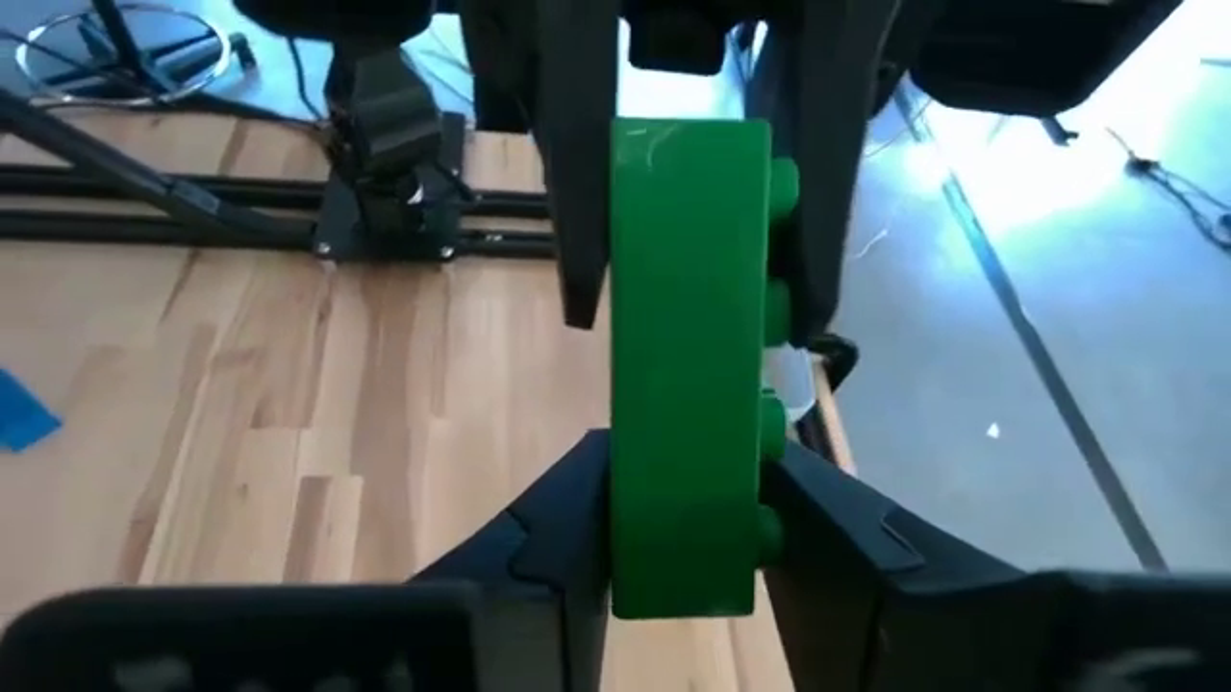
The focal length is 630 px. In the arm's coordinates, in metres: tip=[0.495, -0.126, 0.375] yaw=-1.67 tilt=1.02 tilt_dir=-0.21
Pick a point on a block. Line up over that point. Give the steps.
Block: pixel (685, 366)
Where the gripper would land: (688, 453)
Gap right in the image ≈ -0.008 m
Gap up in the image ≈ -0.001 m
Image right, in the arm's axes = (cos(yaw), sin(yaw)) = (cos(-1.67), sin(-1.67)) = (-0.099, -0.995)
Image up, in the arm's axes = (-sin(yaw), cos(yaw)) = (0.995, -0.099)
Move = gap right × image right + gap up × image up = -0.008 × (-0.099, -0.995) + (-0.001) × (0.995, -0.099) = (0.000, 0.008) m
Goal = tip + move = (0.495, -0.126) + (0.000, 0.008) = (0.495, -0.118) m
Length of the move = √(0.000² + 0.008²) = 0.008 m
Lined up before the move (within 0.02 m)? 0.008 < 0.02, so yes
